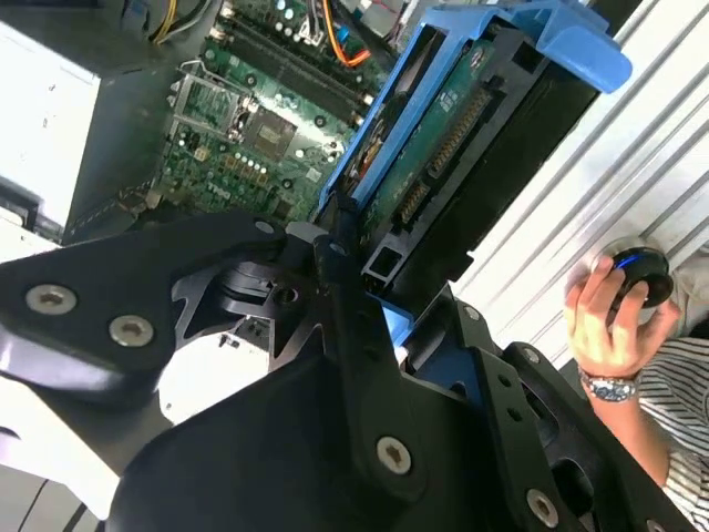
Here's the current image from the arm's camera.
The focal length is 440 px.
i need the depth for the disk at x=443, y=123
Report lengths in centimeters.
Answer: 11 cm
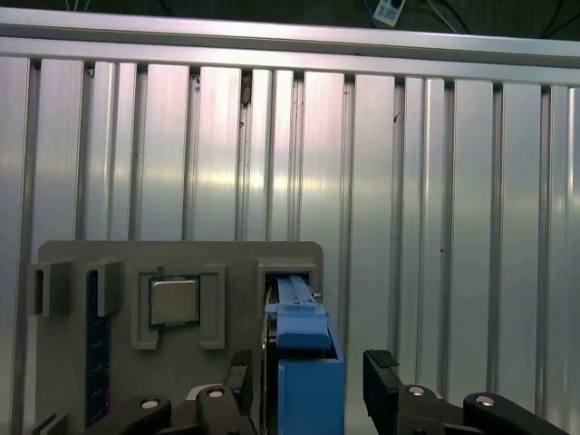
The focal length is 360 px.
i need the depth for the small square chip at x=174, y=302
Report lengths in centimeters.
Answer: 25 cm
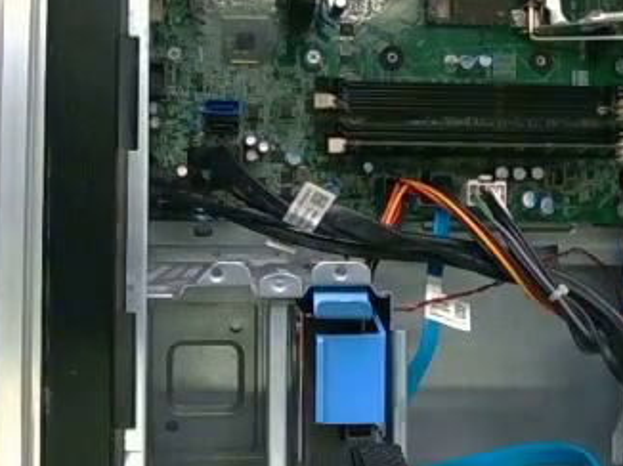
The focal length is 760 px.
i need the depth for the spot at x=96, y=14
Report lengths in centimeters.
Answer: 20 cm
